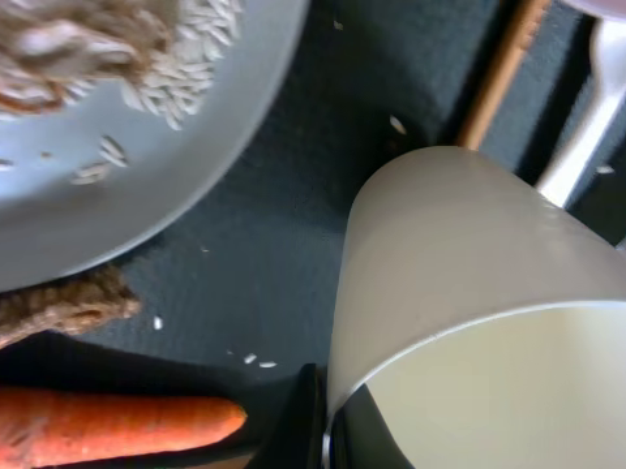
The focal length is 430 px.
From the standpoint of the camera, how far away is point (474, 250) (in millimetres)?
81

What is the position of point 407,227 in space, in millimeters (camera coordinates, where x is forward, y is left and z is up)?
(99, -22, 2)

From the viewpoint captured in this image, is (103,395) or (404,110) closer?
(404,110)

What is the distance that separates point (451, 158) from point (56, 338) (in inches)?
6.05

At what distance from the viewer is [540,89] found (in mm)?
135

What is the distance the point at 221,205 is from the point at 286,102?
0.131 feet

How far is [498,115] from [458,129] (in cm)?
1.5

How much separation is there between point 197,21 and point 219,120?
24mm

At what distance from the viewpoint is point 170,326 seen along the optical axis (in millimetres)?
169

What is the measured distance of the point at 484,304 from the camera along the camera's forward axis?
68mm

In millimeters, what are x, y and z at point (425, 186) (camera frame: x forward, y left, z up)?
(112, -30, 13)

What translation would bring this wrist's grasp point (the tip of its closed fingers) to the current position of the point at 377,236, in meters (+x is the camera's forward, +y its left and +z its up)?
(0.010, -0.012, 0.033)

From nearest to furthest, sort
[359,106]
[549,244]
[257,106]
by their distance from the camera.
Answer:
[549,244] → [257,106] → [359,106]

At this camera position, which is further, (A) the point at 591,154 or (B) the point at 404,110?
(A) the point at 591,154

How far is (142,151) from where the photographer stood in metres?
0.12

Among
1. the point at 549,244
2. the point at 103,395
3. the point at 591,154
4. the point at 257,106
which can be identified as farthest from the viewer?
the point at 103,395

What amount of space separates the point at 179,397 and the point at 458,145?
0.511 ft

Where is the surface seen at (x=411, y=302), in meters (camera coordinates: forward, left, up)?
(0.077, -0.018, -0.013)

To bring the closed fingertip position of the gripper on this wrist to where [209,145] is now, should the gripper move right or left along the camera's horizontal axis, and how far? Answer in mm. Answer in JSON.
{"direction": "left", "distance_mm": 31}

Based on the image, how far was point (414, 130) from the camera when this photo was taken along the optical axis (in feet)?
0.44

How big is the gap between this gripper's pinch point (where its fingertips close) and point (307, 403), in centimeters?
2.3

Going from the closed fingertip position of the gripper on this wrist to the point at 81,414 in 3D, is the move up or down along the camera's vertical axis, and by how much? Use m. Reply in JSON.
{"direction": "down", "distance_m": 0.035}

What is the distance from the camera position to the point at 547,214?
0.300 ft

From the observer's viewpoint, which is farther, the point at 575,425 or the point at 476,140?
the point at 476,140

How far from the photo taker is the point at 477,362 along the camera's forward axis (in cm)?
13.3

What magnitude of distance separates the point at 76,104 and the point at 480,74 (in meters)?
0.11

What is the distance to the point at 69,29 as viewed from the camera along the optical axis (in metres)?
0.09
